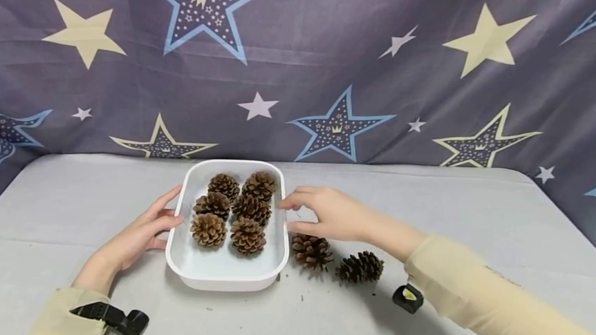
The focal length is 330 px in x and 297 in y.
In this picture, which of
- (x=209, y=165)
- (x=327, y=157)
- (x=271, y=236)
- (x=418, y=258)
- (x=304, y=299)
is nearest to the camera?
(x=418, y=258)

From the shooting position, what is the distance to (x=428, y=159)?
0.718 metres

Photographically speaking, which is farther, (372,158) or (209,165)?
(372,158)

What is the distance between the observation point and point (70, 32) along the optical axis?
1.479ft

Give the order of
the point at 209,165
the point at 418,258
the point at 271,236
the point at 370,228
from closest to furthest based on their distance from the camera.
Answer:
the point at 418,258
the point at 370,228
the point at 271,236
the point at 209,165

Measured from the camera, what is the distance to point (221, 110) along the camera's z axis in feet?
1.763

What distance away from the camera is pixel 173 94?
514 mm

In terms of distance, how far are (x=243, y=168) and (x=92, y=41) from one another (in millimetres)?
326

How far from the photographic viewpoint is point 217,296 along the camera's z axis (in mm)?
448

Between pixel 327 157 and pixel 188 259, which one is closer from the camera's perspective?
pixel 188 259

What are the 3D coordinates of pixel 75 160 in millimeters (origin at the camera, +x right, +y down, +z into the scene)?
(-448, -16, 628)

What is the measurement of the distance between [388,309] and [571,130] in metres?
0.507

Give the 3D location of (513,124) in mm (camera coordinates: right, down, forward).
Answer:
(386, -88, 656)

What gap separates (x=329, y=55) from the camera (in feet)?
1.581

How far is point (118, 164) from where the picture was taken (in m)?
0.625

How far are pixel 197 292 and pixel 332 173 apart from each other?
35.4 cm

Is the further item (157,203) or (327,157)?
(327,157)

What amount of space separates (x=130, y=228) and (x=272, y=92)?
0.301m

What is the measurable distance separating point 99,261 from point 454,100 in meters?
0.598

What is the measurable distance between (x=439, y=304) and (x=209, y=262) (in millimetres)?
290

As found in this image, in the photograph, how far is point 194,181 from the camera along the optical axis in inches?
21.63

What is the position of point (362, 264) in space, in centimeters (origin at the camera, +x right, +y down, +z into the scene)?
(8.7, 14.8, 47.4)

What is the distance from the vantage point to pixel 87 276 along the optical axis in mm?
376
